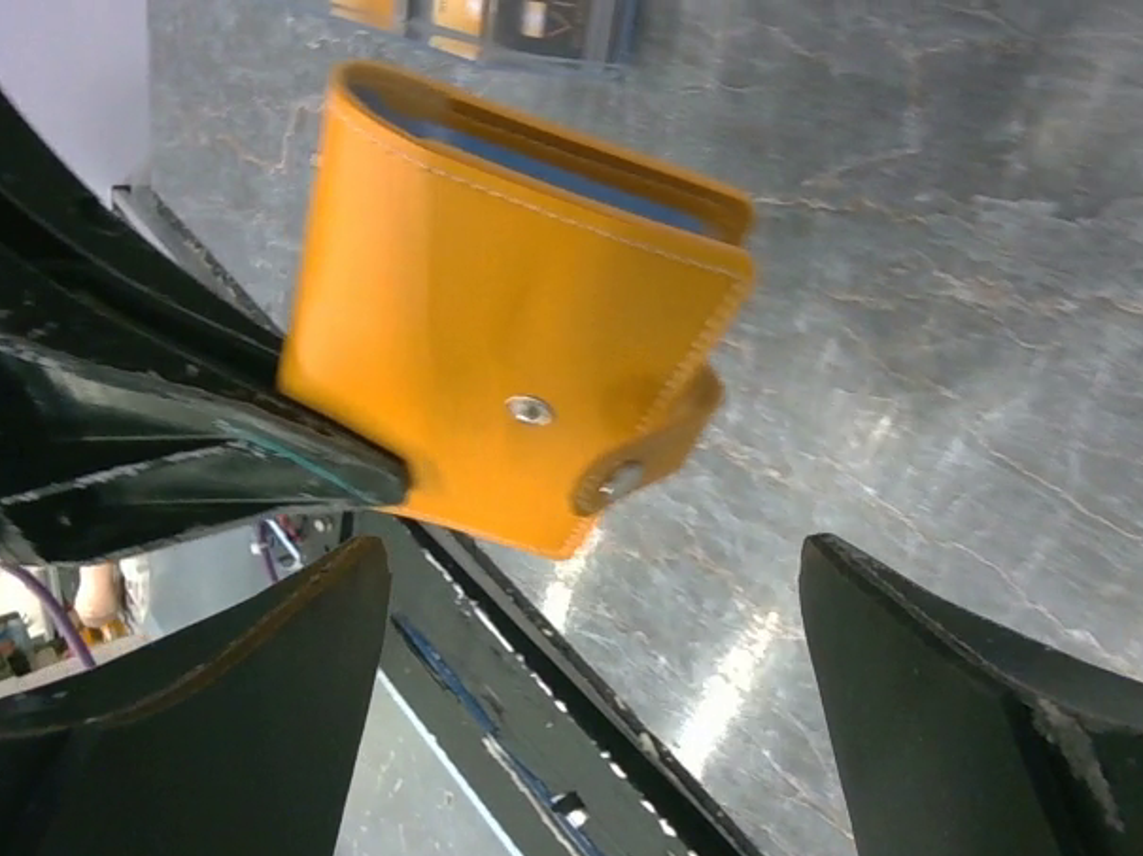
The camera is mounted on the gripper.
Guess how far the card holder at pixel column 501, row 322 is from the lens. No need to be exact. Tell me briefly. Approximately 15cm.
Quick one: is the card holder at pixel column 501, row 322 under 10cm wide? Return a boolean. true
